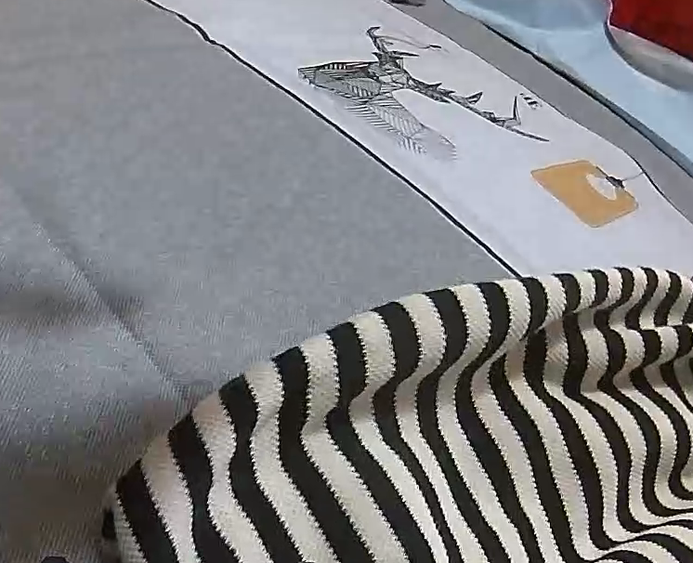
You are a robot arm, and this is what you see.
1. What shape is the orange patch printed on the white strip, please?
Roughly a rectangle with rounded corners
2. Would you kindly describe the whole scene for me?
Several pieces of fabric are spread out close to the camera, with a bunched, patterned one in the foreground. Behind it lies a grey cloth beside a white strip with printed artwork, and there are light blue and red items in the top right corner.
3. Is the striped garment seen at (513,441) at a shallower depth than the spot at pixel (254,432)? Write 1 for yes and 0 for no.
0
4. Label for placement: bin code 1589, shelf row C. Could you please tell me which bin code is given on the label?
1589
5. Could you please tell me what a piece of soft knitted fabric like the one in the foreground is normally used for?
Soft knitted fabric is normally used for making clothing.
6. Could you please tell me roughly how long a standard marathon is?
A standard marathon is about 42.2 kilometres long.
